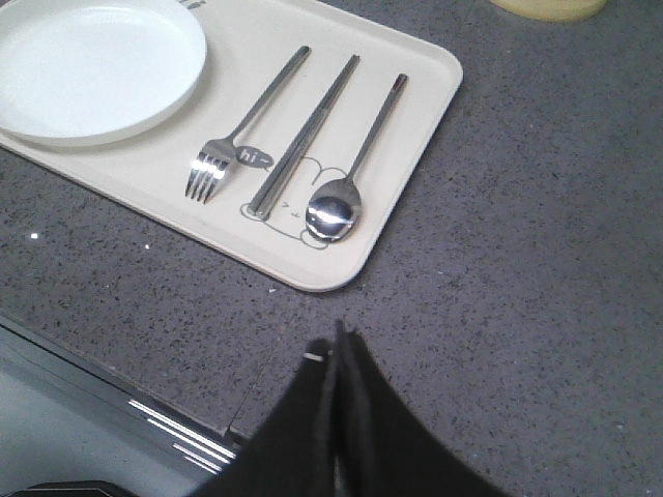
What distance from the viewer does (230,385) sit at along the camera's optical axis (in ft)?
0.960

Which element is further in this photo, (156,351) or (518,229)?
(518,229)

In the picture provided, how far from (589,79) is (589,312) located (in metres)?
0.237

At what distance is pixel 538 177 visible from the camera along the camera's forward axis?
1.289 ft

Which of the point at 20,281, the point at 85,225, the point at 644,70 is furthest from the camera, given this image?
the point at 644,70

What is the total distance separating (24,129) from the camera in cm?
36.5

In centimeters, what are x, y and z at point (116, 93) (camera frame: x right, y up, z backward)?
(-16.6, 11.2, -40.2)

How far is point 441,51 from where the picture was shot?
1.455 ft

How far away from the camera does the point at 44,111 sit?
15.24 inches

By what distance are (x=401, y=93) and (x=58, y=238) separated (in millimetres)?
282

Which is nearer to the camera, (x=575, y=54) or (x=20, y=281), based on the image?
(x=20, y=281)

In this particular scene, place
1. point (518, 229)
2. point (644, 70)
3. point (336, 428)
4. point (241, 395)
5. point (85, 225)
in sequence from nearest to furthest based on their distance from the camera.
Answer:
1. point (336, 428)
2. point (241, 395)
3. point (85, 225)
4. point (518, 229)
5. point (644, 70)

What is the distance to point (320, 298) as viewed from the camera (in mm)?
326

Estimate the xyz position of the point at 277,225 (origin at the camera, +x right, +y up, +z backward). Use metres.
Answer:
(-0.035, 0.008, -0.352)

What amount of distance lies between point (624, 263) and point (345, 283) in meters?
0.197

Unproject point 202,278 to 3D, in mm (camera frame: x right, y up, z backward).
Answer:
(-81, -27, -327)

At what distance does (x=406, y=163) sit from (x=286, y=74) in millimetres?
130

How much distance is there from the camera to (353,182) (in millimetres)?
377

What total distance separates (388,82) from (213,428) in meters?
0.305

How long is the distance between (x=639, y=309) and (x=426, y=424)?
0.549ft

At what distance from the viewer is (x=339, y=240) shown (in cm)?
34.7

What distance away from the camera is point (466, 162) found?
0.396 m
